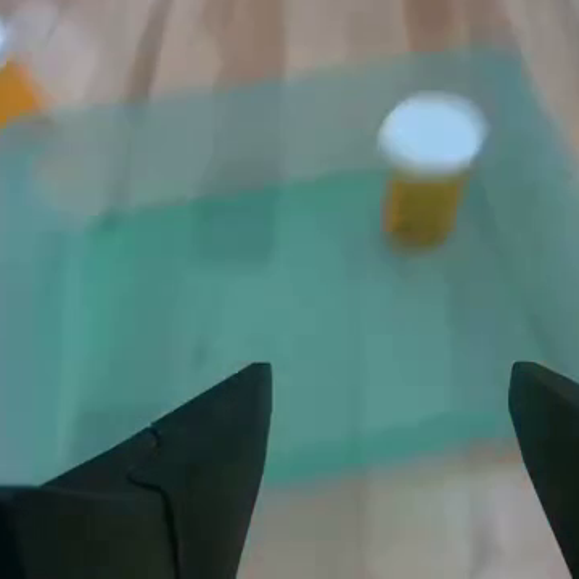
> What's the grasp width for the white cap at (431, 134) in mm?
Approximately 47 millimetres
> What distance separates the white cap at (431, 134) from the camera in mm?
Approximately 233 millimetres
